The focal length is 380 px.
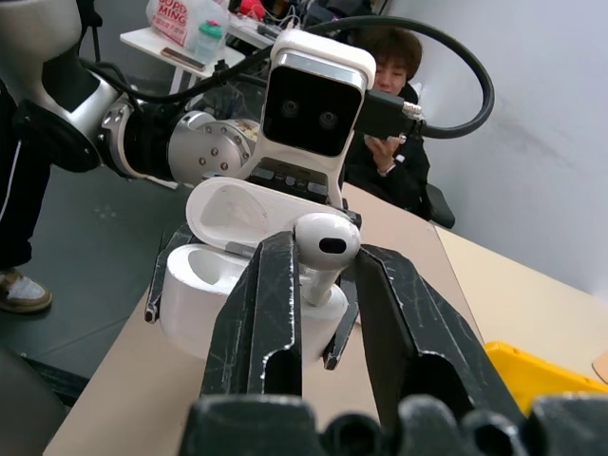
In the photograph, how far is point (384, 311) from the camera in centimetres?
7.2

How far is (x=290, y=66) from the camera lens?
0.481ft

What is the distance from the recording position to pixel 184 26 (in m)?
1.404

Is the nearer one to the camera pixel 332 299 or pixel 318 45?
pixel 332 299

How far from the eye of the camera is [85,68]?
268 millimetres

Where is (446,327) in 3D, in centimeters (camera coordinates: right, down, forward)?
(2.6, 1.7, 6.4)

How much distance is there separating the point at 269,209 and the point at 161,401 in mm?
194

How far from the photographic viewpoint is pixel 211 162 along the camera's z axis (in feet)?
0.873

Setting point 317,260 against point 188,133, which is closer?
point 317,260

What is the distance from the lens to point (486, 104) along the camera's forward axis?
178 millimetres

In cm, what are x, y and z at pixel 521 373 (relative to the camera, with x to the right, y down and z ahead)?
(20.5, 13.6, 34.1)

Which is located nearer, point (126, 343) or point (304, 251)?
point (304, 251)

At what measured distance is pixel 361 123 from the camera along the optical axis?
0.174 metres

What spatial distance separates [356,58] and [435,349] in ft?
0.414

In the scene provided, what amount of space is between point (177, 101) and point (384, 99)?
6.51 inches

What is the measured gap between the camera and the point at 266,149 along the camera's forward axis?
177mm

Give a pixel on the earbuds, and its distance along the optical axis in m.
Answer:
(323, 249), 0.101 m

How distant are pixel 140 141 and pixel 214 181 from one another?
0.198 m

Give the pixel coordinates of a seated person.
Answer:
[394, 142]
